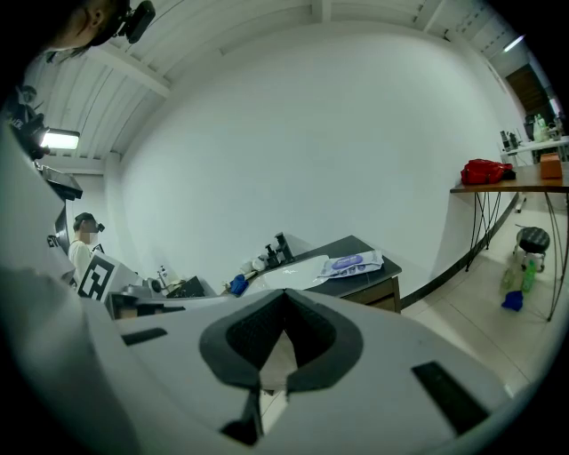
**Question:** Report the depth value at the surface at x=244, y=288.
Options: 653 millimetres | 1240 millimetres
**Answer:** 653 millimetres

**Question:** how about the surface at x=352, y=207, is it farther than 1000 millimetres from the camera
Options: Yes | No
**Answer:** No

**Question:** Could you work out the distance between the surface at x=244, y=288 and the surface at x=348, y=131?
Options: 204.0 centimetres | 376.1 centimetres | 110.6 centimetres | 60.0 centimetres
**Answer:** 110.6 centimetres

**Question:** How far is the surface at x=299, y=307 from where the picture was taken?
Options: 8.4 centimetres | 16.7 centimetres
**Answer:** 8.4 centimetres

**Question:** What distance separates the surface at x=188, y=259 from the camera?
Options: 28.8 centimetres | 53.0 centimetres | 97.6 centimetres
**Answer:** 97.6 centimetres

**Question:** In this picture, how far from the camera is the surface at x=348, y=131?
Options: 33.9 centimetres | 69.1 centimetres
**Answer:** 69.1 centimetres

